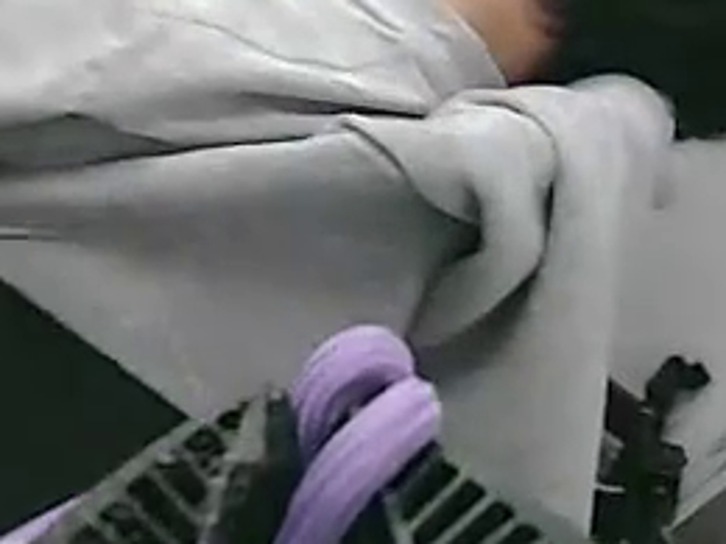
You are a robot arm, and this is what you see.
Question: Is the spot at pixel (224, 517) farther from the camera than the spot at pixel (428, 54), or is it the other way around? Tell me briefly.
Answer: Farther: the spot at pixel (428, 54)

Question: Between the spot at pixel (224, 235) and the spot at pixel (182, 299), how far is it? Tell me briefly.
Answer: Looks like 0.036 m.

Question: At what distance from the camera does the spot at pixel (188, 523) appear? Tell me briefly.
Answer: Estimated at 0.109 m.

Question: What's the range from the camera to the spot at pixel (224, 235)? Tell me briefly.
Answer: 0.571 m from the camera.

Question: Quick one: depth of the spot at pixel (82, 199)? Tell me briefly.
Answer: 0.568 m, roughly.

Question: I need to know if the spot at pixel (182, 299) is closer than 1 m to the camera. Write 1 for yes and 0 for no.
Answer: 1

Question: How distant is the spot at pixel (428, 54) from the spot at pixel (82, 199)? Tell me briefly.
Answer: approx 0.190 m

